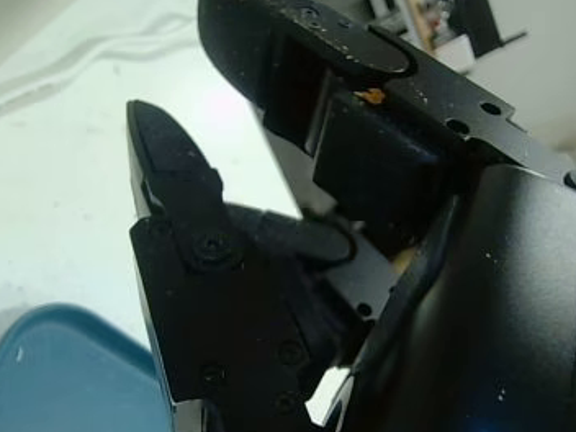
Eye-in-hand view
Input: Camera-to-point (x=234, y=18) range? (Unit: inches)
Output: 3.9 inches
Input: Give me the depth of point (x=331, y=138). (Unit: inches)
Output: 3.5 inches
Input: depth of point (x=208, y=139)
(Unit: inches)
Output: 18.4 inches
Input: What's the distance to point (x=387, y=157) from the camera position? (Unit: inches)
Output: 3.3 inches
Input: I need the actual distance from point (x=547, y=288) to point (x=208, y=139), not the on-screen one. (Unit: inches)
Output: 16.8 inches
Input: Of the two, point (x=259, y=77) and point (x=547, y=288), which one is farther back?
Output: Point (x=259, y=77)
Input: Has point (x=354, y=139) got more than 5 inches of space between it and the camera? (yes/no)
Output: No
